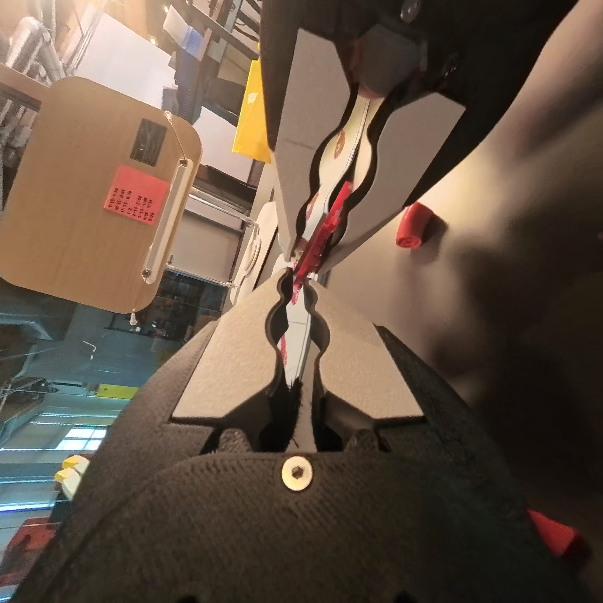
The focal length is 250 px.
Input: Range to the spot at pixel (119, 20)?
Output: 430.3 centimetres.
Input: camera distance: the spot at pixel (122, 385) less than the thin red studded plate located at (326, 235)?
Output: No.
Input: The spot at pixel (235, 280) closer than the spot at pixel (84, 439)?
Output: Yes.
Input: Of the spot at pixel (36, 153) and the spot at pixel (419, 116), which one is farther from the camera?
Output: The spot at pixel (36, 153).
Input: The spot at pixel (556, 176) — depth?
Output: 11.2 centimetres.
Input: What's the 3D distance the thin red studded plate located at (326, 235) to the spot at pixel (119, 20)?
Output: 703.1 centimetres.
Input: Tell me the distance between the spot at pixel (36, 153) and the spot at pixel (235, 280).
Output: 36.5 centimetres.
